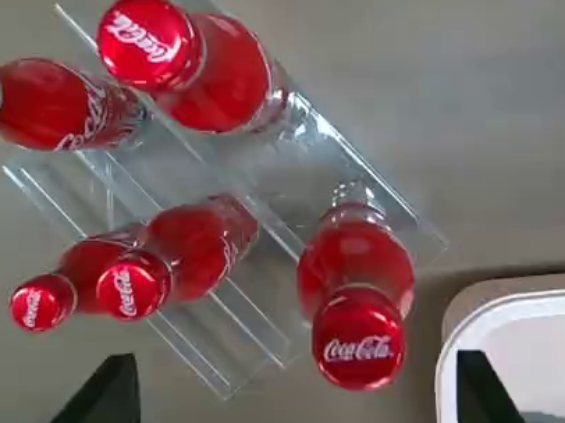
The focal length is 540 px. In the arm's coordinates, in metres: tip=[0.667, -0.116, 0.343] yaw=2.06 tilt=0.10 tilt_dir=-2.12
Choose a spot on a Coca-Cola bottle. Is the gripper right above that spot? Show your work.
Coca-Cola bottle: at (355, 295)
Spot straight below the gripper: (303, 348)
Error right in the image ≈ 0.016 m
Error up in the image ≈ 0.014 m
Image right, in the arm's axes = (cos(yaw), sin(yaw)) = (cos(2.06), sin(2.06)) = (-0.470, 0.883)
Image up, in the arm's axes = (-sin(yaw), cos(yaw)) = (-0.883, -0.470)
Move = error right × image right + error up × image up = 0.016 × (-0.470, 0.883) + 0.014 × (-0.883, -0.470) = (-0.020, 0.008) m
Goal = tip + move = (0.667, -0.116) + (-0.020, 0.008) = (0.647, -0.108) m
Length of the move = √((-0.020)² + 0.008²) = 0.022 m
Lined up (within 0.02 m)? 0.022 ≥ 0.02, so no
